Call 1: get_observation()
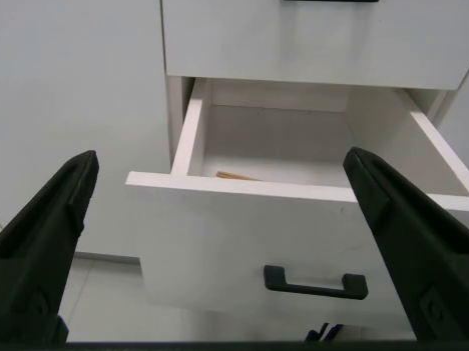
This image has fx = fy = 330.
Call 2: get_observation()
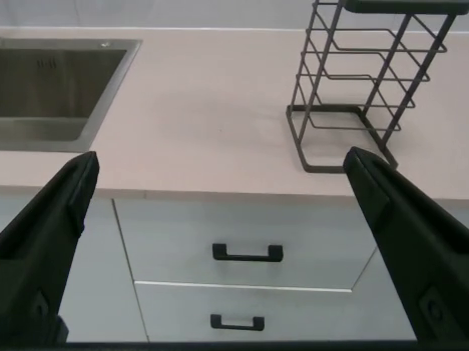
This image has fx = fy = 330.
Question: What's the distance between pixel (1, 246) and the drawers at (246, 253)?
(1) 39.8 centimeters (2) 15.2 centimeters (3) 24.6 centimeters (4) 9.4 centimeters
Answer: 1

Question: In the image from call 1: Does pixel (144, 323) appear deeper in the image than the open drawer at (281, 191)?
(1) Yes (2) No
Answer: 1

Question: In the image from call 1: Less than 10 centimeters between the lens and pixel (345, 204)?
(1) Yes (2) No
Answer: 2

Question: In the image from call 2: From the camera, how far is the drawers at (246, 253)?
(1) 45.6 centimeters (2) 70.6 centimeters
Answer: 1

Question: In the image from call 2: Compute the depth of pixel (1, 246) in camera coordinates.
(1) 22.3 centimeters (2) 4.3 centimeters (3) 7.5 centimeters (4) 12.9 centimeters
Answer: 3

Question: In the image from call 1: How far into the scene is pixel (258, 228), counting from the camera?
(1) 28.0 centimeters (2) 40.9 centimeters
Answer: 1

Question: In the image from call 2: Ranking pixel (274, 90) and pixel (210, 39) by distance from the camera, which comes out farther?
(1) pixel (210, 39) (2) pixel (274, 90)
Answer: 1

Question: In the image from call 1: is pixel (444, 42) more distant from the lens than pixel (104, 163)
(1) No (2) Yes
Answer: 1

